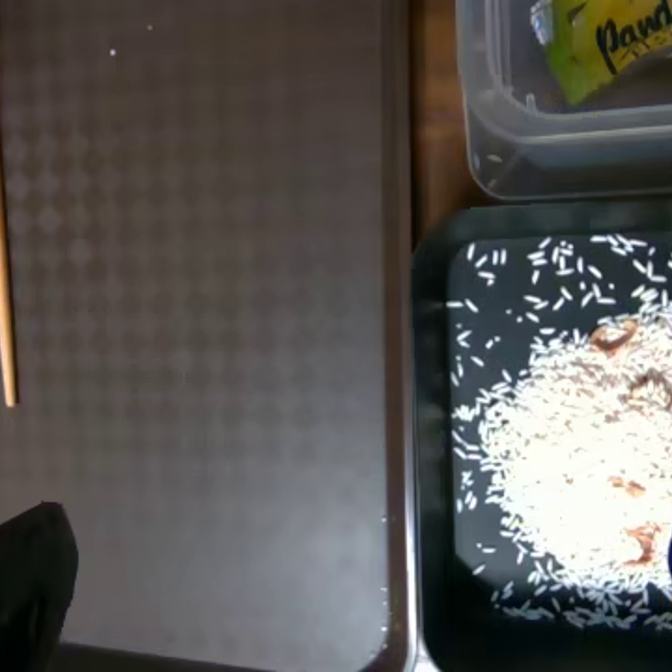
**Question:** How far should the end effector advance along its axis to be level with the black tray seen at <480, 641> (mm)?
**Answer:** 114 millimetres more.

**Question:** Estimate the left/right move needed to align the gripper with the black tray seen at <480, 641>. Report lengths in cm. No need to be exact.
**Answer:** Just about 5 centimetres to the right.

